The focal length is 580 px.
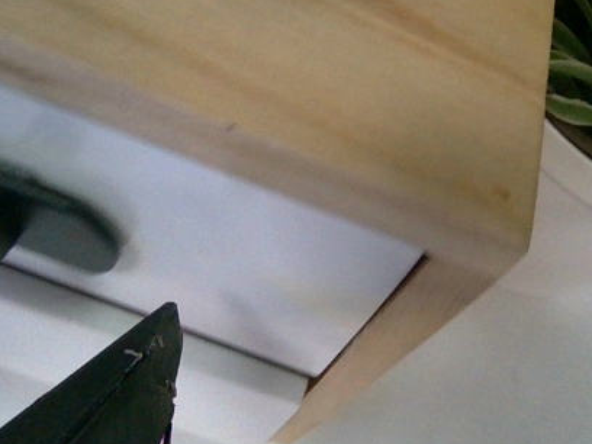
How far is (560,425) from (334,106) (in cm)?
27.9

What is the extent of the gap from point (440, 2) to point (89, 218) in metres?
0.077

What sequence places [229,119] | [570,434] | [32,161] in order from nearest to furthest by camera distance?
[229,119] < [32,161] < [570,434]

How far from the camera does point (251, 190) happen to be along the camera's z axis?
0.298 ft

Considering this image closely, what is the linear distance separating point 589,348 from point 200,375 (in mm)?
250

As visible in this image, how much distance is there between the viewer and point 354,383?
15.2 centimetres

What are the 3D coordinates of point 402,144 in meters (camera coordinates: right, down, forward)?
(0.016, -0.011, 0.084)

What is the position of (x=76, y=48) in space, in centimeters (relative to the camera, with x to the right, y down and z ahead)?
(-3.0, -2.4, 8.1)

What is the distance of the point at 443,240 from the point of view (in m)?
0.084

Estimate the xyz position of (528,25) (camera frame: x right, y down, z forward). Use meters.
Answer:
(0.044, -0.038, 0.104)

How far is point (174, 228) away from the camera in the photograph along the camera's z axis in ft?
0.359

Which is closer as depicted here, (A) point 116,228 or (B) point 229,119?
(B) point 229,119

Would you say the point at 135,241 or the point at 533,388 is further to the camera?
the point at 533,388

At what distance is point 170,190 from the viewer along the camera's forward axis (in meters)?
0.098

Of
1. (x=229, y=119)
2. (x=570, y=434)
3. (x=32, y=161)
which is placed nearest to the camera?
(x=229, y=119)

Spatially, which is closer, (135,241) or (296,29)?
(296,29)

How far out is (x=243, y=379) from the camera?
0.164 meters

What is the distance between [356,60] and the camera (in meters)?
0.090

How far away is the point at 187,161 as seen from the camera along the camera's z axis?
3.55 inches

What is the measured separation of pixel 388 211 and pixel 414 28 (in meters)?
0.035

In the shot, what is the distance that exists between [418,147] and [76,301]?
11.4 centimetres

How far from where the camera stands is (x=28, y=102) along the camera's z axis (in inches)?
3.57

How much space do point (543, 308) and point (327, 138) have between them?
291 mm
